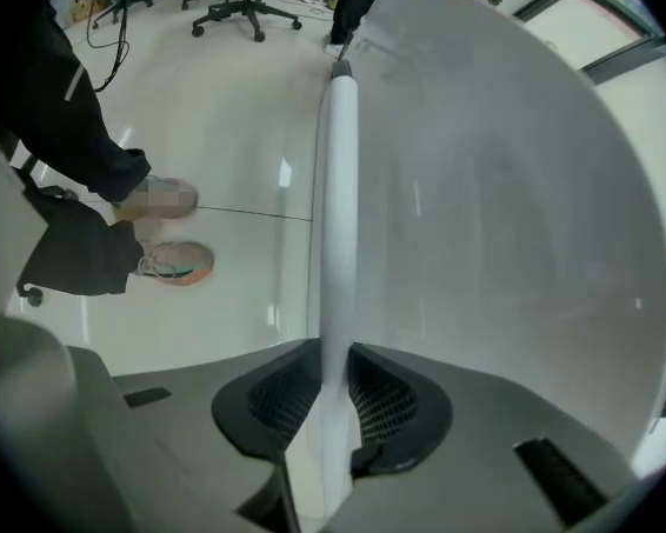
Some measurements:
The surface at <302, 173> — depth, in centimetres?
53.4 centimetres
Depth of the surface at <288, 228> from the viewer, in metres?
0.513 metres
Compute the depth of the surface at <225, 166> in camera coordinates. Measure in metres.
0.443 metres
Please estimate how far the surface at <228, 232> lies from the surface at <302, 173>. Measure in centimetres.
29.6 centimetres
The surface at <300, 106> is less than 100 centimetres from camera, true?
Yes
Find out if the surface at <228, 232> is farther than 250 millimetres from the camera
Yes
